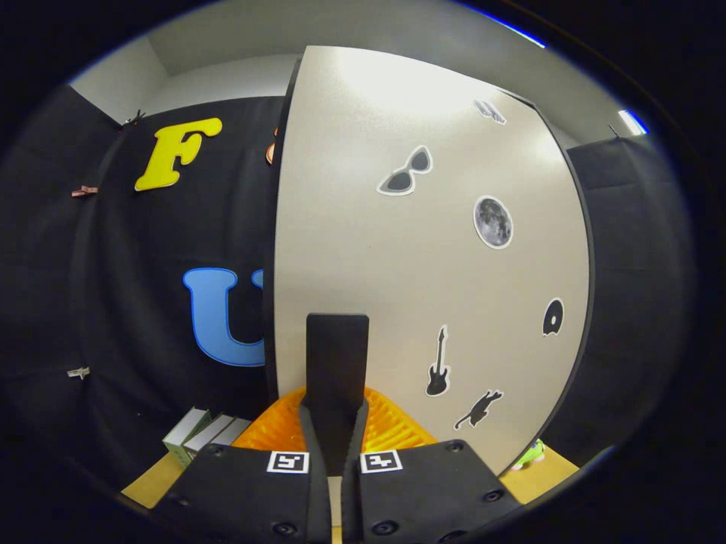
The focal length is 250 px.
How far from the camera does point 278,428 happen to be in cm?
8.5

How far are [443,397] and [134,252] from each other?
2.629 ft

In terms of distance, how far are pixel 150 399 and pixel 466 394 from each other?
89.2 centimetres

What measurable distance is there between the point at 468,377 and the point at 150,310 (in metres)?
0.75

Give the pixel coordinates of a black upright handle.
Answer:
[336,355]

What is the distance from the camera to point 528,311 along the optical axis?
7.34 inches

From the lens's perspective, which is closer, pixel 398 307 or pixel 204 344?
pixel 398 307

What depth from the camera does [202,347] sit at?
0.52m

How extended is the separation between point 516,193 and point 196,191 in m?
0.71

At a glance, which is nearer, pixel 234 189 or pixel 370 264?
pixel 370 264

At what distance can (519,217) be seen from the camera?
0.19 m

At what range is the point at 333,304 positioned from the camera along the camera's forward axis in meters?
0.16

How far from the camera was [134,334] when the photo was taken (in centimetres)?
45.1

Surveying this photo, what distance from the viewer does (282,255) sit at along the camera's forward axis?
0.501ft

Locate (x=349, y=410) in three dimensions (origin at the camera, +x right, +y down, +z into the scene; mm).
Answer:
(-5, 86, 113)

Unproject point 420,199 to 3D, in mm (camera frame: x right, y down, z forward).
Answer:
(44, -61, 171)

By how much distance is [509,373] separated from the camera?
18.3 cm

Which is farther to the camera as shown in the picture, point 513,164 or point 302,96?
point 513,164
